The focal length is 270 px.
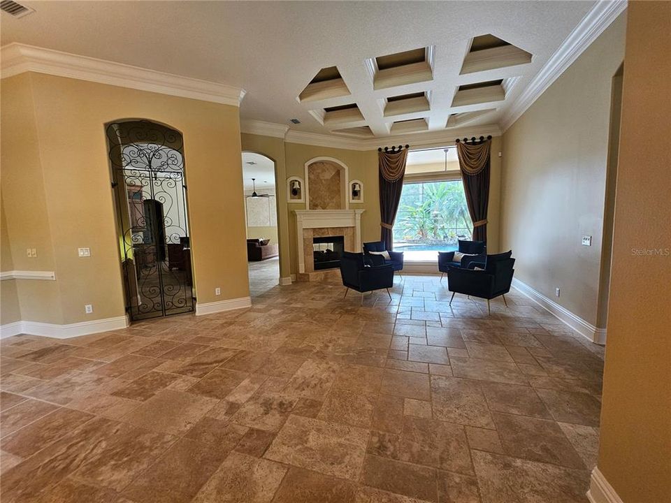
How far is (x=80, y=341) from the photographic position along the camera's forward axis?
131 inches

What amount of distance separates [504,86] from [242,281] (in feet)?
17.9

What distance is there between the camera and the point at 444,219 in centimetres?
701

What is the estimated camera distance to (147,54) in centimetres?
317

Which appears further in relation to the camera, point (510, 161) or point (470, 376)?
point (510, 161)

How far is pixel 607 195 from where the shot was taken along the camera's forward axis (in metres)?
2.76

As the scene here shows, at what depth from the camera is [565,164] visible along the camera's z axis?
3498 mm

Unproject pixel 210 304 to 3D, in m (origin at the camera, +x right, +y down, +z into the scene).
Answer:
(-1.95, 0.82, 4.21)

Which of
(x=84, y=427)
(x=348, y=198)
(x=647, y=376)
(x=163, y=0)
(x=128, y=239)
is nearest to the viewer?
(x=647, y=376)

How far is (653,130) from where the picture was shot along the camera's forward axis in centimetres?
106

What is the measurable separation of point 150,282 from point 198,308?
2572mm

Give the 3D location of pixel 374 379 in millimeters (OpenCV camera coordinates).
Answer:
(344, 1138, 2389)

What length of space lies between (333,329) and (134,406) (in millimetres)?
2109

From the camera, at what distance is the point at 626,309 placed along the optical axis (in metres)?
1.18

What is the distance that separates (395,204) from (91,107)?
5.74m

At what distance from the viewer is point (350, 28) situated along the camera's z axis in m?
2.84

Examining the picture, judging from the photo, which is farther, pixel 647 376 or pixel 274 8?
pixel 274 8

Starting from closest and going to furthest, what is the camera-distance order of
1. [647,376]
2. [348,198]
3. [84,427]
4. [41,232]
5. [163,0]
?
[647,376] < [84,427] < [163,0] < [41,232] < [348,198]

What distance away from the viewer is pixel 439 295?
4.95m

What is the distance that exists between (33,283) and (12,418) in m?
2.25

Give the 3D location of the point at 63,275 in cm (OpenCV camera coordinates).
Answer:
(-342, 30, 339)

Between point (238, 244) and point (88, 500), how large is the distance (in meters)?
3.29

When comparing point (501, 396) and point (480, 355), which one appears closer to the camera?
point (501, 396)
